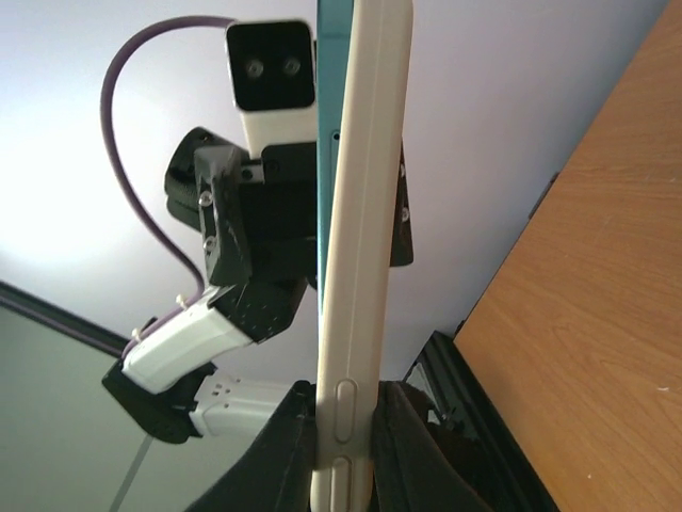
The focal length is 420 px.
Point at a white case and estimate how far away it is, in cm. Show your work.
Position in the image: (352, 331)
Opposite edges: (329, 253), (389, 258)
Apparent size = √((389 - 329)² + (258 - 253)²) = 60 px
Physical size ≈ 1.1 cm
Distance from the camera = focal length · physical size / apparent size = 420 · 1.1 / 60 = 7.7 cm
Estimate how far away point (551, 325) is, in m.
0.47
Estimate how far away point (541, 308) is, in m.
0.51
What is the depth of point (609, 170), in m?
0.51
